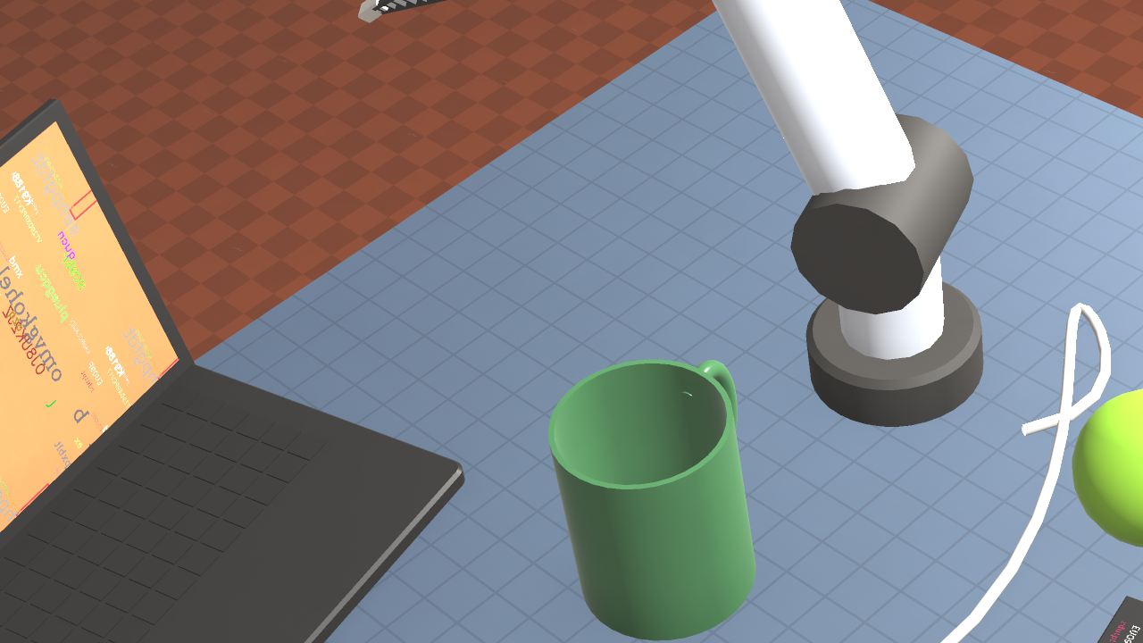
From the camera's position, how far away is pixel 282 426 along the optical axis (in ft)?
4.371

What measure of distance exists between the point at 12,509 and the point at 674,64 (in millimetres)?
534

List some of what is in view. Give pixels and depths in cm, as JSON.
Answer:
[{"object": "mug", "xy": [664, 529], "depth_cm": 113.4}]

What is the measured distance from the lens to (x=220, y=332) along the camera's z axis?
268.4 cm

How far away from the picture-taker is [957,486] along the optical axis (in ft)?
4.052

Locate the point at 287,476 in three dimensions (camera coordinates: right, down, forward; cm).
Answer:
(-15.7, 8.5, 130.1)

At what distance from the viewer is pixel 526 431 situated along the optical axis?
51.85 inches

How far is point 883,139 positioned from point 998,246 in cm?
21.1

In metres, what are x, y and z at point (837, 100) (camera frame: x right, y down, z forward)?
(0.132, -0.109, 1.171)

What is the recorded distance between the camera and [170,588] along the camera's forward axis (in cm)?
124.9

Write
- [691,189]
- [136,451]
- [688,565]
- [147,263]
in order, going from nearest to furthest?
[688,565] < [136,451] < [691,189] < [147,263]

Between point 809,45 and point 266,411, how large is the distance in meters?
0.393

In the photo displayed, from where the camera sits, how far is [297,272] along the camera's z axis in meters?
2.744

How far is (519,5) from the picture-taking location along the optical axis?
10.159 feet

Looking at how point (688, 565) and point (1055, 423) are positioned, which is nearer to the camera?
point (688, 565)

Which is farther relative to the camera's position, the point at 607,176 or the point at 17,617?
the point at 607,176

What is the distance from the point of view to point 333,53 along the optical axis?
10.104ft

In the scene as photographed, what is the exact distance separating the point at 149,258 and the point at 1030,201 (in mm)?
1607
